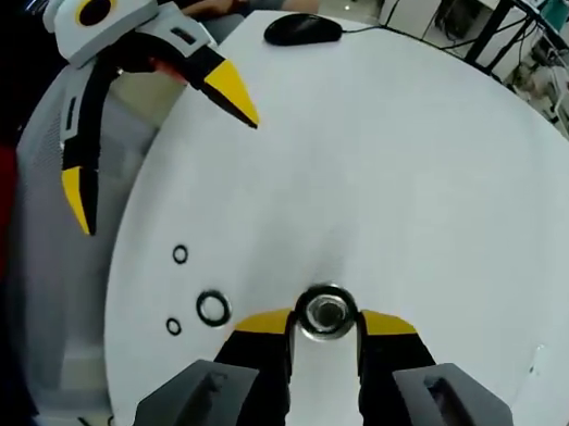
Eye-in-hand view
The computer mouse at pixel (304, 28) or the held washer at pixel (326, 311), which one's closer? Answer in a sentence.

Checking the held washer at pixel (326, 311) against the computer mouse at pixel (304, 28), the one with less depth is the held washer.

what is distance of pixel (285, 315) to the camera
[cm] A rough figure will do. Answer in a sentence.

The camera sees pixel (285, 315) at a depth of 10 cm.

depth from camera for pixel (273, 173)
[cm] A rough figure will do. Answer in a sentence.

Pixel (273, 173) lies at roughly 22 cm from the camera.

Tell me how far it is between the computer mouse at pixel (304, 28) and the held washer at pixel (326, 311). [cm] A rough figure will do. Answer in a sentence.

Measured point to point, the computer mouse at pixel (304, 28) and the held washer at pixel (326, 311) are 33 cm apart.

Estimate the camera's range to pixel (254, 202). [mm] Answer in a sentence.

The estimated depth of pixel (254, 202) from the camera is 213 mm.

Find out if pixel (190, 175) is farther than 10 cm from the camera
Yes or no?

yes

